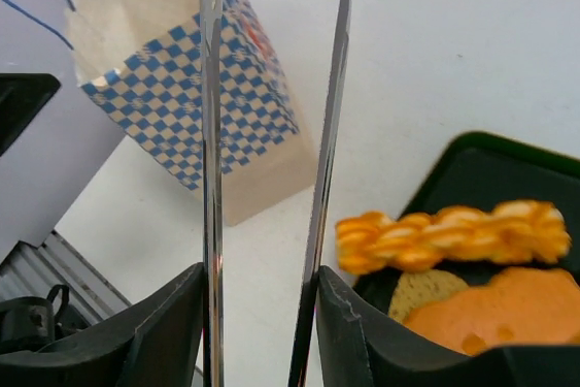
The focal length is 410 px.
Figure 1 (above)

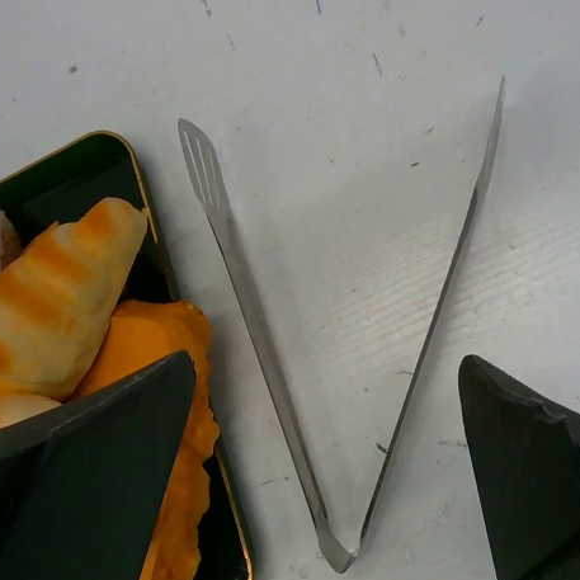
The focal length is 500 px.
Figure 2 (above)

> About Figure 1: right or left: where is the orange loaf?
right
